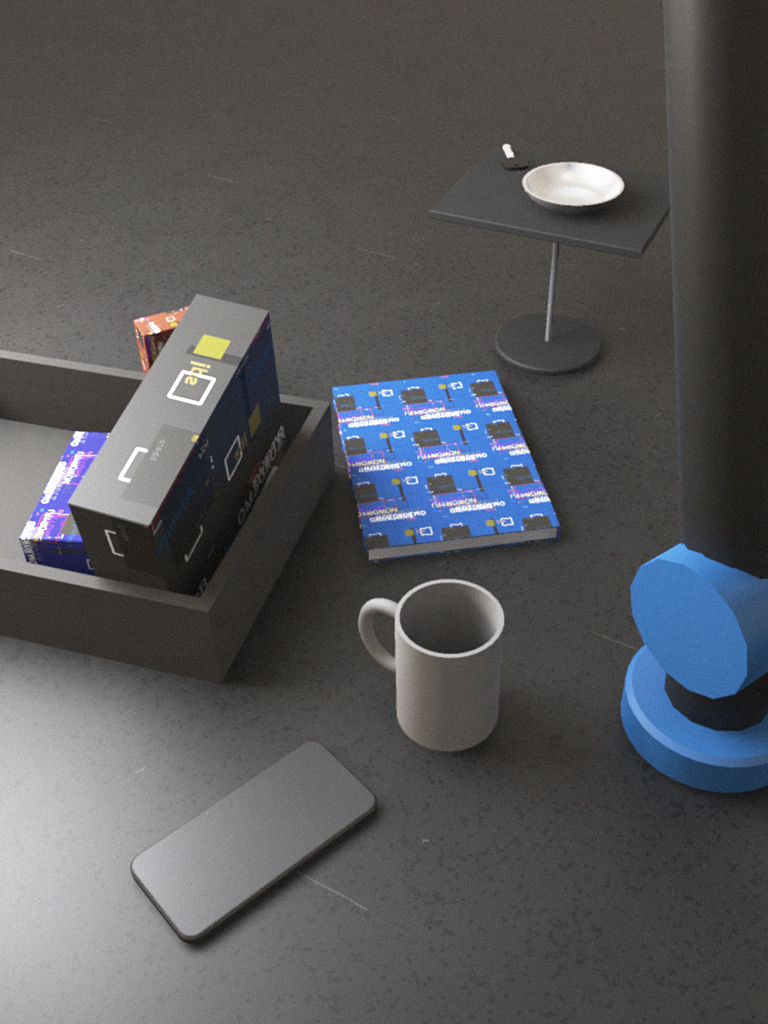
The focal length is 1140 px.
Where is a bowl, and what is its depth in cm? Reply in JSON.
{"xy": [572, 187], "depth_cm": 106.3}
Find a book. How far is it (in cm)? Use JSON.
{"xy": [440, 467], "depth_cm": 99.6}
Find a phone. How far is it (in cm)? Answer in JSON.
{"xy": [251, 840], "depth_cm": 72.0}
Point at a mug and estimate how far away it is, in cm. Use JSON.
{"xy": [437, 682], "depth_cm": 73.6}
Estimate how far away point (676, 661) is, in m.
0.71
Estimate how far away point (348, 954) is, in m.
0.67
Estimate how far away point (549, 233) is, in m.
1.00
